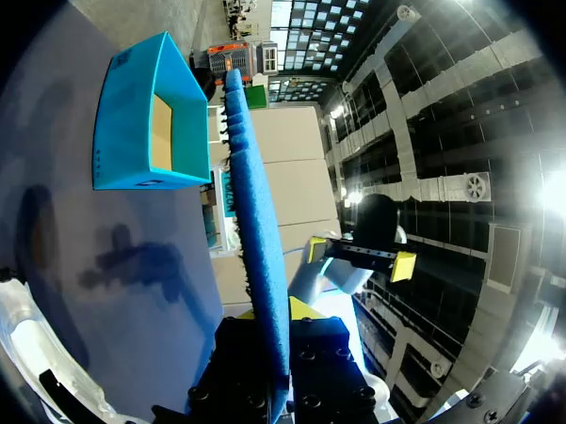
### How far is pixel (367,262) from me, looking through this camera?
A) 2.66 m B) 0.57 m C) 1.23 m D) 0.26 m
D)

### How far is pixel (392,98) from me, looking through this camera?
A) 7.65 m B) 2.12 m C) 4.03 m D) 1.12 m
C)

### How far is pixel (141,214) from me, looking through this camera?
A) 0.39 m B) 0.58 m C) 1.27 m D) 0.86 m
A)

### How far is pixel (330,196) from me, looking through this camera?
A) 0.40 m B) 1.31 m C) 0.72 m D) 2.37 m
D)

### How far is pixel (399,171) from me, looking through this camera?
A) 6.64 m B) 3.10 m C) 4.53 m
C)

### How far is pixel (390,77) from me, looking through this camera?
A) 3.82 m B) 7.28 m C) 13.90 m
A)

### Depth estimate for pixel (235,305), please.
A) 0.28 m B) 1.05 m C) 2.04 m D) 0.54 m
C)

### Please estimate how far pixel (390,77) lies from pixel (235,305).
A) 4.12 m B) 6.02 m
B)

